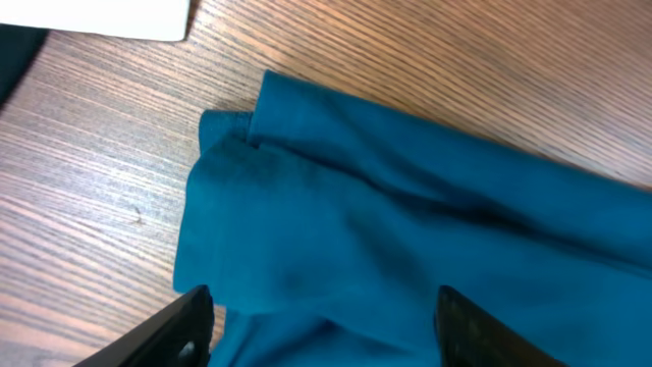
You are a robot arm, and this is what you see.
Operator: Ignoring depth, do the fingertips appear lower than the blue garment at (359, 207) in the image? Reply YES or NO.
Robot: YES.
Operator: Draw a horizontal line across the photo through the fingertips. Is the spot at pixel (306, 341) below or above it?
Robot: In the photo, the spot at pixel (306, 341) is below the fingertips.
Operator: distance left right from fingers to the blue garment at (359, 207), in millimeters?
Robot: From here, 16 millimeters right.
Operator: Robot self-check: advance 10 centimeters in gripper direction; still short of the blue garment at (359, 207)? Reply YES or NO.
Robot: NO
